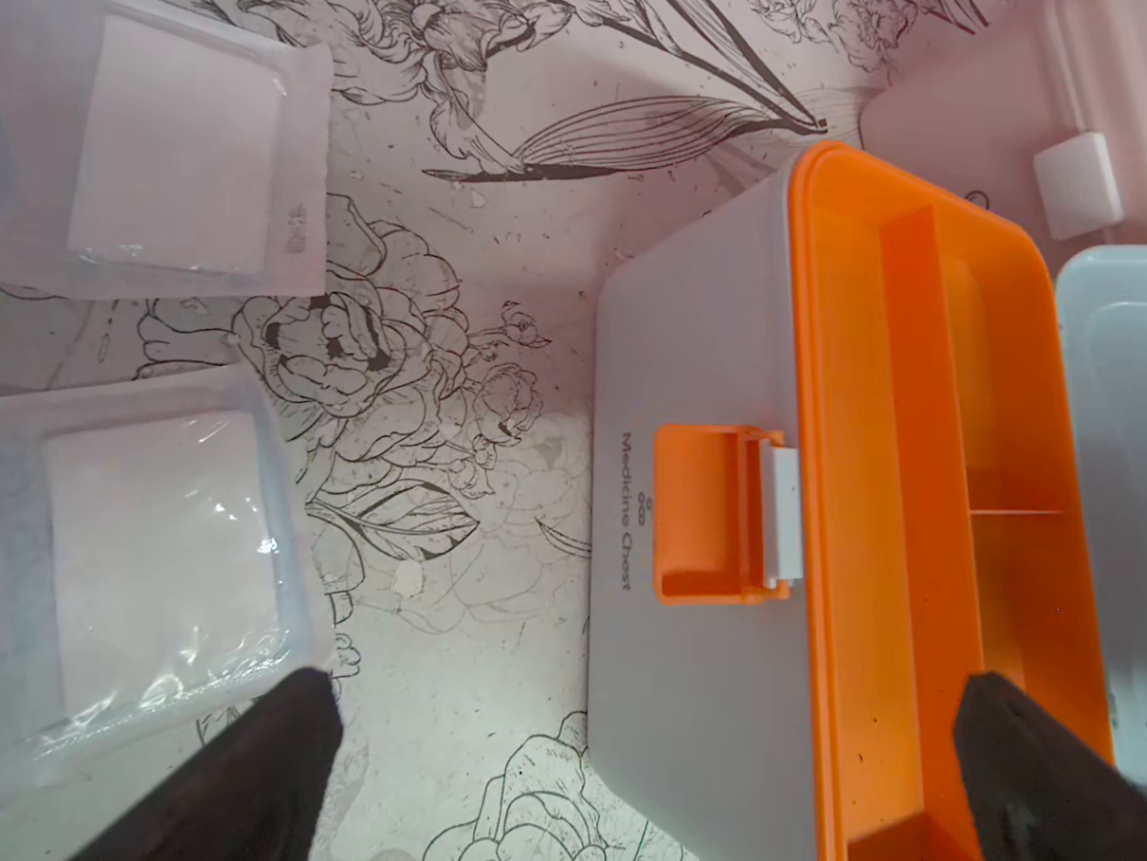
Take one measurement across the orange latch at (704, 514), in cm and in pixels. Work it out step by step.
True span ≈ 3.0 cm
Edges: (654, 514), (764, 514)
Span in pixels = 764 - 654 = 110 px
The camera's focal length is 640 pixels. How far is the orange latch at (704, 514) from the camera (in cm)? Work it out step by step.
Depth = focal length * true span / span in pixels = 640 * 3.0 / 110 = 17.5 cm
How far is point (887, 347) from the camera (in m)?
0.242
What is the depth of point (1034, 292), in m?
0.273
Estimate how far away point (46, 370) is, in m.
0.186
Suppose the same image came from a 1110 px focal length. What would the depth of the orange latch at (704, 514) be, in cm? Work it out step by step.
Depth = focal length * true span / span in pixels = 1110 * 3.0 / 110 = 30.3 cm
